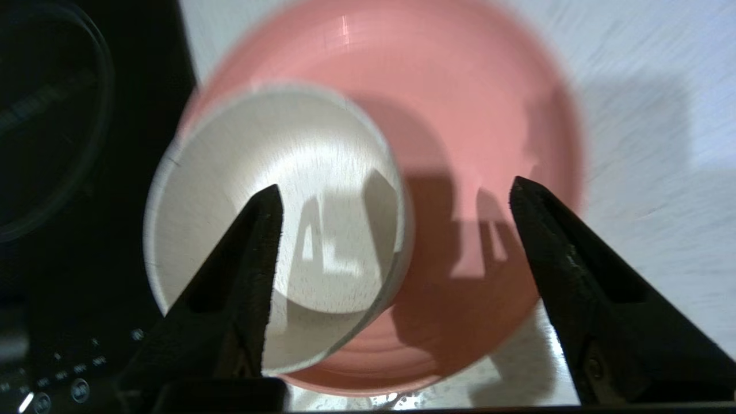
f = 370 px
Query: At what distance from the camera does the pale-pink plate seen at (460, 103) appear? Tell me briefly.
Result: Maybe 0.19 m.
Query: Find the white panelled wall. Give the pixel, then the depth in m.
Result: I can't answer that: there isn't a white panelled wall in the photo.
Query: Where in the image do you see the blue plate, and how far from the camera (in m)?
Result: No blue plate in view, so I can't say.
